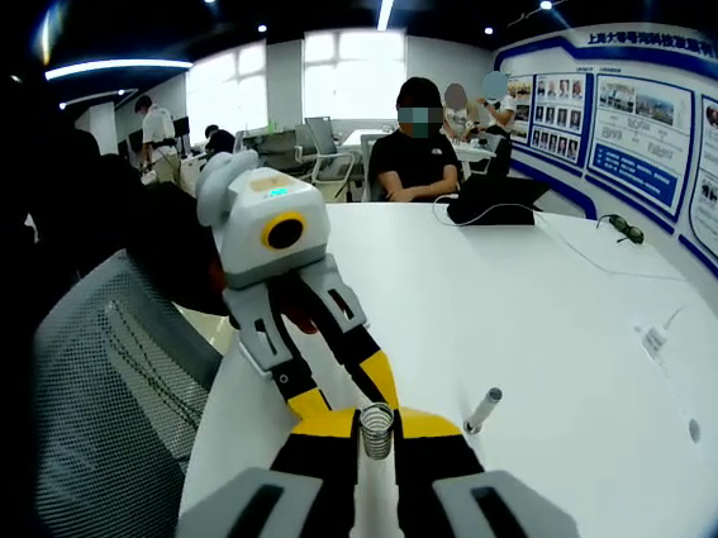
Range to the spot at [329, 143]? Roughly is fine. I'd say 229 centimetres.
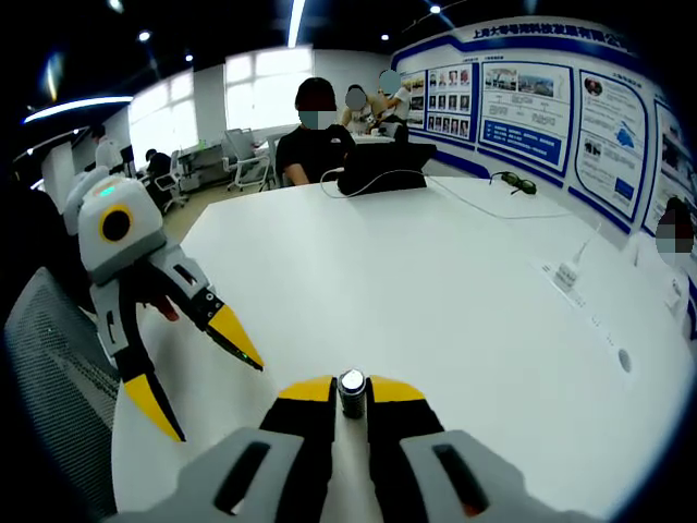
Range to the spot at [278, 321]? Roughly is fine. I'd say 21 centimetres.
